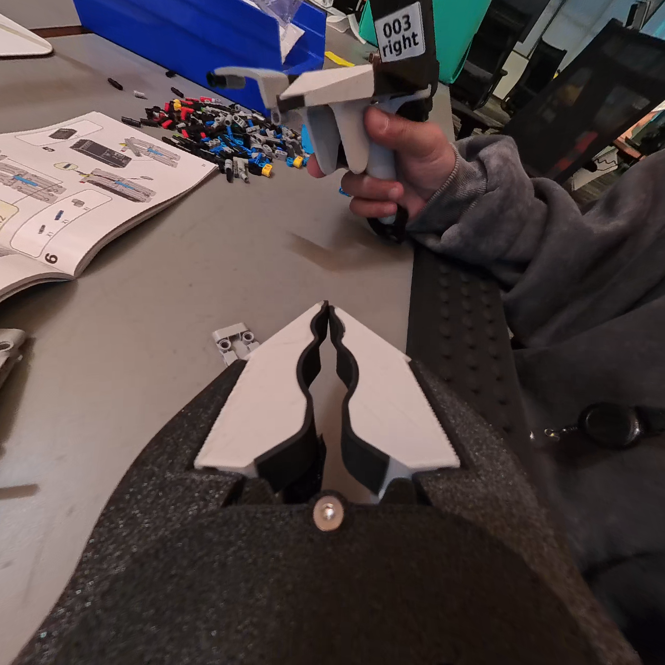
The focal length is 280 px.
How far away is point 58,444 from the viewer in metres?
0.13

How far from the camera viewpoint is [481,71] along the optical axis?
2.50 metres

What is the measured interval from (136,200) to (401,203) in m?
0.23

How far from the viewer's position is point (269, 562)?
4.5 centimetres

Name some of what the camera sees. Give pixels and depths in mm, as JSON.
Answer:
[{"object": "grey table", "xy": [201, 287], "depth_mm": 208}, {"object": "blue bin", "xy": [201, 32], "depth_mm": 344}]

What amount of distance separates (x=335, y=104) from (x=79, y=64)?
1.213 feet

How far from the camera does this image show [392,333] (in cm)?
24.6

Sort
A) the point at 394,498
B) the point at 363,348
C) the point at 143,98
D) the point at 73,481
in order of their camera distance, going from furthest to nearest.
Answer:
the point at 143,98, the point at 73,481, the point at 363,348, the point at 394,498

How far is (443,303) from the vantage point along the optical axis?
261mm

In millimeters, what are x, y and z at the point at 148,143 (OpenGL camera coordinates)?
(-184, 189, -279)

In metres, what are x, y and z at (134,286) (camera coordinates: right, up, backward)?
(-0.136, 0.031, -0.192)

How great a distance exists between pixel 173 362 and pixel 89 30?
0.53 metres

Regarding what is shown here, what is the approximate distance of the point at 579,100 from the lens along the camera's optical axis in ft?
3.12

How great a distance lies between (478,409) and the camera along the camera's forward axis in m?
0.20

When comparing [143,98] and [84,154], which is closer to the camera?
[84,154]

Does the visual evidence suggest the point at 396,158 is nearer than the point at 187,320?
No

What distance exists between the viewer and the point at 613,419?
0.632 feet

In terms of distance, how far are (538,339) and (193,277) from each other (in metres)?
0.34
